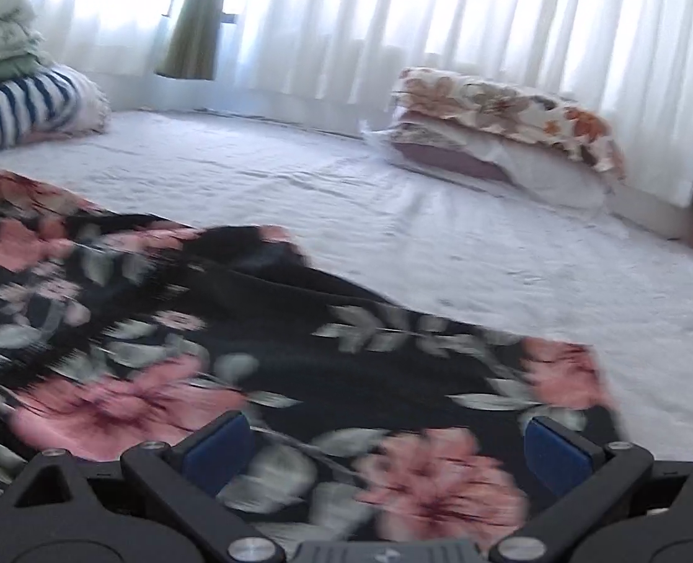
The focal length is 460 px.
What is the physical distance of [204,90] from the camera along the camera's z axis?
179.1 centimetres

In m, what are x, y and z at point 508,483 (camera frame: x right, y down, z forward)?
(0.074, 0.094, 0.191)

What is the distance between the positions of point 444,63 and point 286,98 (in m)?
0.627

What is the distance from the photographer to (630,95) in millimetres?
1432

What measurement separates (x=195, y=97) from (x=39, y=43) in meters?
1.065

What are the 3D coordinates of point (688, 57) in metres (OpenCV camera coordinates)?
(1.323, -0.921, 1.306)

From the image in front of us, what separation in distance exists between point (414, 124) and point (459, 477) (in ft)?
3.811

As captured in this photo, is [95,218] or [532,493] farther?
[95,218]

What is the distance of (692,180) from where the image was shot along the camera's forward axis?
144.6 cm

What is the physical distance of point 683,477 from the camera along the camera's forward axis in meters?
0.066

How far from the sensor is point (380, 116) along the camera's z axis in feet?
5.514

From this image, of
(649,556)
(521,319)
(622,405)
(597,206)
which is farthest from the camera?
(597,206)

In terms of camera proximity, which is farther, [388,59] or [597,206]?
[388,59]

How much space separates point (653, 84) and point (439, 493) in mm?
1868

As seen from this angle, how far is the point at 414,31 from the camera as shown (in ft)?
5.115

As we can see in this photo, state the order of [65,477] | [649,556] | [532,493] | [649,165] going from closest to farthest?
[649,556] → [65,477] → [532,493] → [649,165]

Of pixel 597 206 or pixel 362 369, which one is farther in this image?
pixel 597 206

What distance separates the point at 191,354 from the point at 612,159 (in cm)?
125.1

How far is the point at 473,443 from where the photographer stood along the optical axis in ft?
0.699

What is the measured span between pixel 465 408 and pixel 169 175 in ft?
1.869

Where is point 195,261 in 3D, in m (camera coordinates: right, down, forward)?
(-0.104, -0.014, 0.308)

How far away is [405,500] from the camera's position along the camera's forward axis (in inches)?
6.82

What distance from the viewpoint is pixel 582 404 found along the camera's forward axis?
249mm
